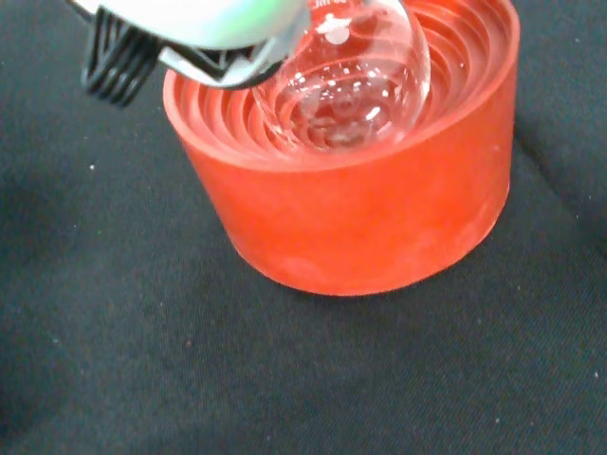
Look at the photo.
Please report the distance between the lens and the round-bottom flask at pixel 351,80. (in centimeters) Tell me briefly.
I'd estimate 15.4 centimetres.
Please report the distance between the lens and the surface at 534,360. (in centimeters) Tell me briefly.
I'd estimate 14.3 centimetres.
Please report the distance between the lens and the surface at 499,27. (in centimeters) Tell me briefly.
I'd estimate 15.0 centimetres.
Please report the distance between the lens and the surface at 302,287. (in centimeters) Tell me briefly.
I'd estimate 16.4 centimetres.
